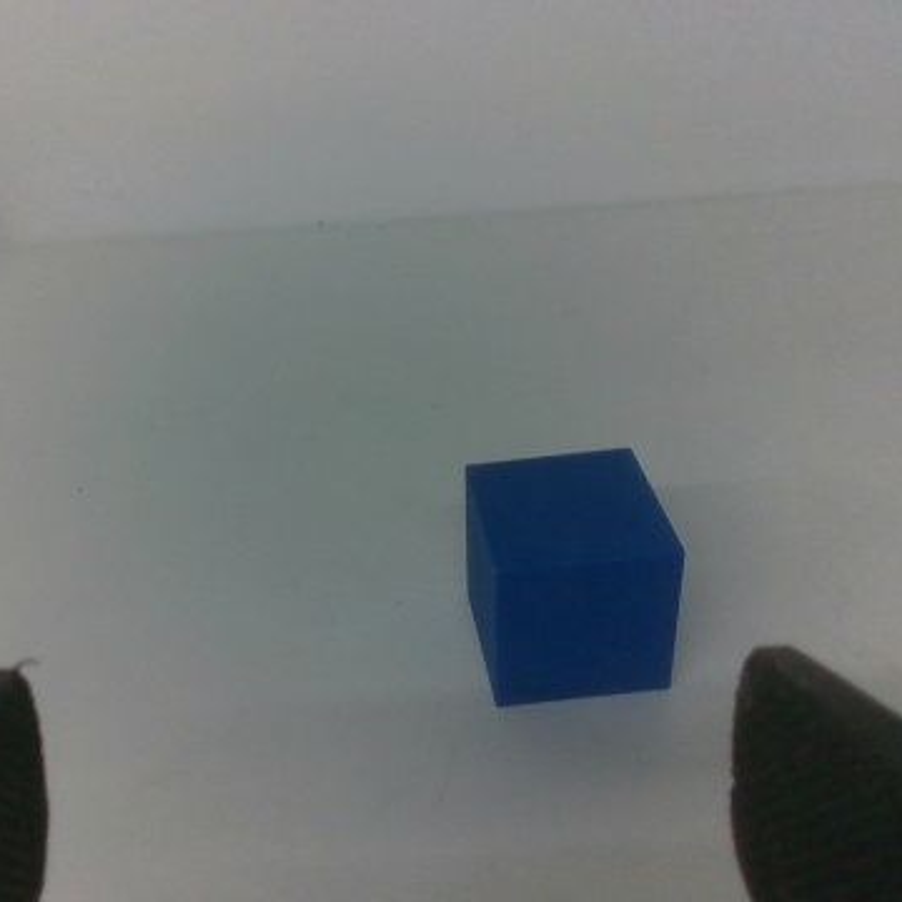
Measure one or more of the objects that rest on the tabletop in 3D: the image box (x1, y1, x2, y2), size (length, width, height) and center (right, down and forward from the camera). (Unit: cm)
blue cube: [466, 448, 684, 707], [5.1, 4.4, 5.4], [3.1, 3.8, 32.4] cm

